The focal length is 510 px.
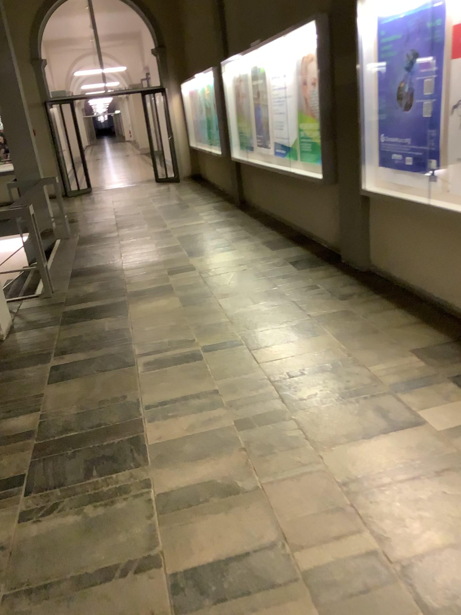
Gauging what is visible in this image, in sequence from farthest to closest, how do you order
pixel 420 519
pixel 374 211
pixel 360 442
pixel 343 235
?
pixel 343 235 > pixel 374 211 > pixel 360 442 > pixel 420 519

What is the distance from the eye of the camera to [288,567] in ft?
5.83

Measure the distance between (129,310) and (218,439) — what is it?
215cm

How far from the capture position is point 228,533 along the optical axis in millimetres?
1957

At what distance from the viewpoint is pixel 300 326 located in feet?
12.2

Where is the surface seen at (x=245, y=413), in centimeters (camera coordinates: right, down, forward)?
(8, 61, 274)

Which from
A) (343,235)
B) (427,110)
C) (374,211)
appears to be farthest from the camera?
(343,235)

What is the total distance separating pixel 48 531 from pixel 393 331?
7.93ft

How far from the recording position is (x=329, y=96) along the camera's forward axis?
4566 mm

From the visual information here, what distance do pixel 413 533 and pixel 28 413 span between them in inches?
86.1

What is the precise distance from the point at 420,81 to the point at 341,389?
2093 mm

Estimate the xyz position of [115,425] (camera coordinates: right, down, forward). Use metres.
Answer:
(-0.62, 0.68, 2.77)

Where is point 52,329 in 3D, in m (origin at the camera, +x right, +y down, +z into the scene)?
(-1.46, 0.23, 4.20)

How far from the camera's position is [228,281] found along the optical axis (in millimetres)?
4848

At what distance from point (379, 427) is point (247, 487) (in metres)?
0.74

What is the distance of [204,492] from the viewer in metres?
2.19

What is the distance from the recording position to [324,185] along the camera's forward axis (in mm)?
4949

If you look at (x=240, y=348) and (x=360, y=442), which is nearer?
(x=360, y=442)

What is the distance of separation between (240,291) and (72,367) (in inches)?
66.5

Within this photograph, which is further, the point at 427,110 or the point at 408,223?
the point at 408,223

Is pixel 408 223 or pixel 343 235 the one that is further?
pixel 343 235

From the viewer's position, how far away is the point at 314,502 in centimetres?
206

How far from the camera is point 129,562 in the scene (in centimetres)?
188
